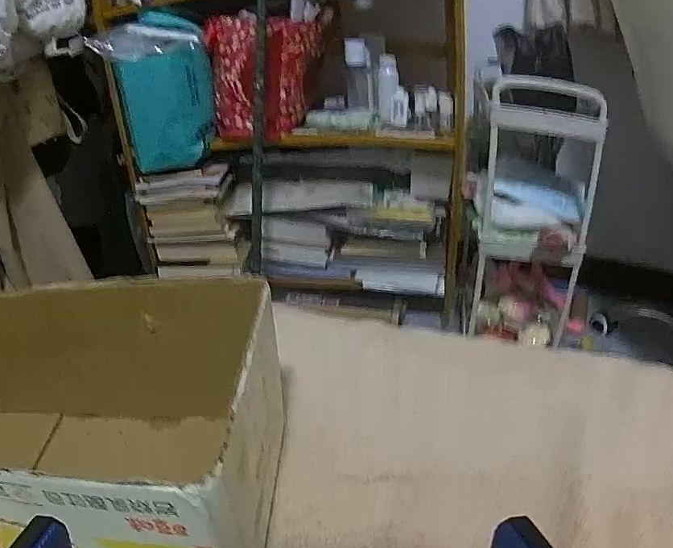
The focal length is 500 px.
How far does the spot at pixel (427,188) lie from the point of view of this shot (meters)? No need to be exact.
roughly 1.04 meters
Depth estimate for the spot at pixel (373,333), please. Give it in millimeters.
roughly 424 millimeters
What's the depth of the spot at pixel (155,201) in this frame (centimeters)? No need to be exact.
roughly 101 centimeters
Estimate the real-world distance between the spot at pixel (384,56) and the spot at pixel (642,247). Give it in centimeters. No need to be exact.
roughly 85 centimeters
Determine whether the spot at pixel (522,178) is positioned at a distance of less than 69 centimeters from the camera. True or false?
false
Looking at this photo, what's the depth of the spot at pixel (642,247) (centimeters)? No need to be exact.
roughly 119 centimeters
